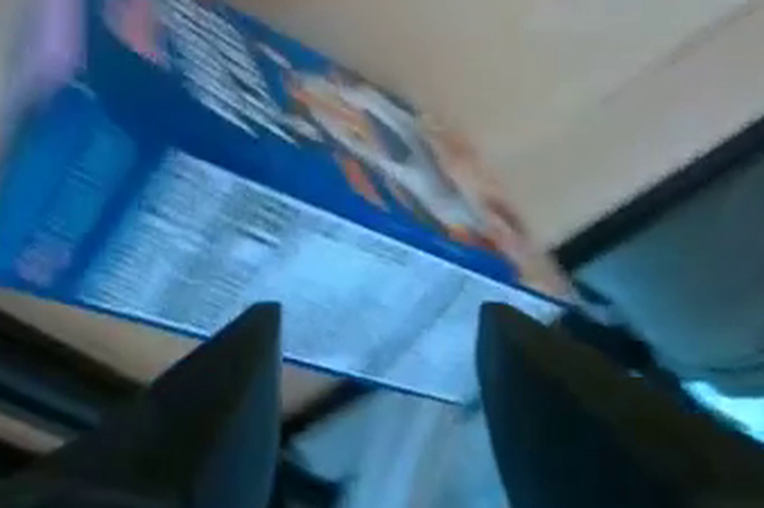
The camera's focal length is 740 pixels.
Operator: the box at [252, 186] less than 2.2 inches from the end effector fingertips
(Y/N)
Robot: Y.
